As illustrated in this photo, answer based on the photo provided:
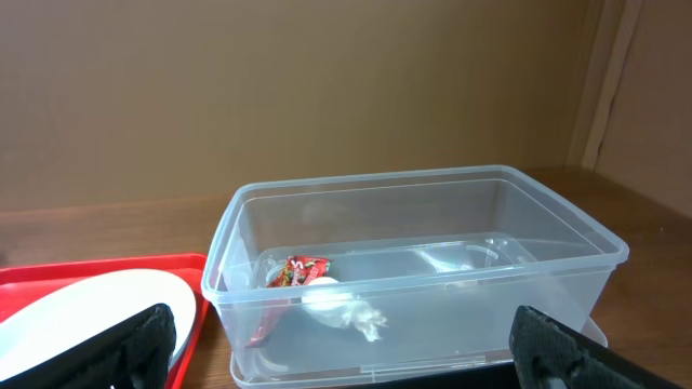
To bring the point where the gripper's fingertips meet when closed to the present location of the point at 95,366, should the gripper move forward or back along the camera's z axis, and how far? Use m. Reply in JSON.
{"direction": "back", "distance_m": 0.030}

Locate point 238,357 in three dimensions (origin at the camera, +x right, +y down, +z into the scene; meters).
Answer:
(-0.082, 0.129, 0.274)

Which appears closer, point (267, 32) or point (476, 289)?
point (476, 289)

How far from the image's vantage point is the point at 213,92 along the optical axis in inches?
21.33

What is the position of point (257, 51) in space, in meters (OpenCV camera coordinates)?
(-0.127, -0.213, 0.525)

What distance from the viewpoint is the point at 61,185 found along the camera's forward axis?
1.887ft

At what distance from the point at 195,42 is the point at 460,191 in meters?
0.427

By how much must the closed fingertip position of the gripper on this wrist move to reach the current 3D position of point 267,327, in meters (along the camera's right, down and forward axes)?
(-0.054, 0.062, 0.156)

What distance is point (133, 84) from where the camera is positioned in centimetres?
52.3

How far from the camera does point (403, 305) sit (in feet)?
0.807

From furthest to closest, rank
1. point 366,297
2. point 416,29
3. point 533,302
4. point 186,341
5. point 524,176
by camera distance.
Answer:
point 416,29 > point 524,176 > point 186,341 > point 533,302 > point 366,297

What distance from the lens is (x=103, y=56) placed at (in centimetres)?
50.3

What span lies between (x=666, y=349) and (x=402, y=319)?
0.790ft

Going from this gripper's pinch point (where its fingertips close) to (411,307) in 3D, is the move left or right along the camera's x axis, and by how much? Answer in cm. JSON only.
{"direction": "right", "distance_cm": 4.9}

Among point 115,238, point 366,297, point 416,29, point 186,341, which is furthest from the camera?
point 416,29

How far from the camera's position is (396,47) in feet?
1.789

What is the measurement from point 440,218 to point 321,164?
260mm

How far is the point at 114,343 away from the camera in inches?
2.78

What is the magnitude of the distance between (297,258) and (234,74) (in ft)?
1.020

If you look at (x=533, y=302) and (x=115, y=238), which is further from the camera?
(x=115, y=238)

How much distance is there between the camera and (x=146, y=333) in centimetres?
8.1

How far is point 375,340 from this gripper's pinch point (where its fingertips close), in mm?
188

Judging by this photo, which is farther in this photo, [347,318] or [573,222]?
[573,222]

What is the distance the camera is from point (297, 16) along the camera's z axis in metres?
0.511

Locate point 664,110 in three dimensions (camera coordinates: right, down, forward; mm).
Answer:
(486, -125, 525)

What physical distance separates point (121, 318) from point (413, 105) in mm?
496

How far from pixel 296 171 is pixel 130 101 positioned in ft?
0.911
